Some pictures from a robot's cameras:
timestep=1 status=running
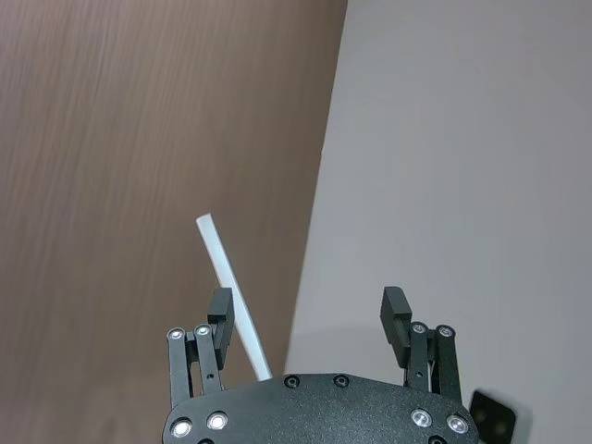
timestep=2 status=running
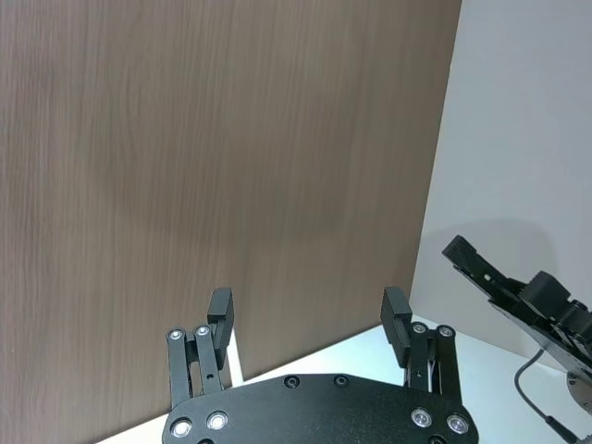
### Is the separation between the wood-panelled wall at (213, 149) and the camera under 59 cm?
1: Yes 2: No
1: Yes

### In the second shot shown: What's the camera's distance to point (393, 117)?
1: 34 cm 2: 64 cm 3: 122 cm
2: 64 cm

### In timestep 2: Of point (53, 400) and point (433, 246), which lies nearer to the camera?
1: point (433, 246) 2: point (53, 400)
2: point (53, 400)

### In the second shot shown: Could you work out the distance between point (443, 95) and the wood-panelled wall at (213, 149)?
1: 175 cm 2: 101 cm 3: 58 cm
3: 58 cm

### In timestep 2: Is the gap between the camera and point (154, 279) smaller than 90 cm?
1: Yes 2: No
1: Yes

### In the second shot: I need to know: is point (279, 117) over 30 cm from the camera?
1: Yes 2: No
1: Yes

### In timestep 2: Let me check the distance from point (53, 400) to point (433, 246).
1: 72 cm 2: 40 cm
1: 72 cm

